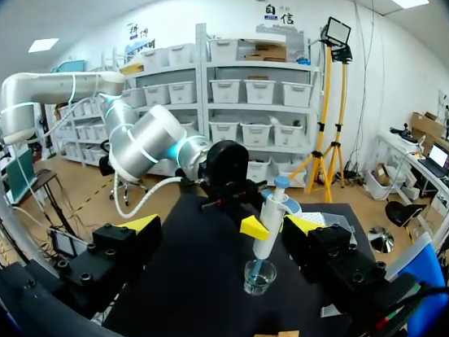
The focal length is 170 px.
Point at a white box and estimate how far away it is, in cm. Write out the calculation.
Position in the image: (225, 90)
Edges: (212, 91), (238, 91)
Apparent size = 238 - 212 = 26 px
True size ~ 24.8 cm
Distance = focal length * true size / apparent size = 170 * 24.8 / 26 = 162.2 cm
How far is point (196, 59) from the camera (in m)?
1.46
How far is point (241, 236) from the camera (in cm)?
46.8
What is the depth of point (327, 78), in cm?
119.7
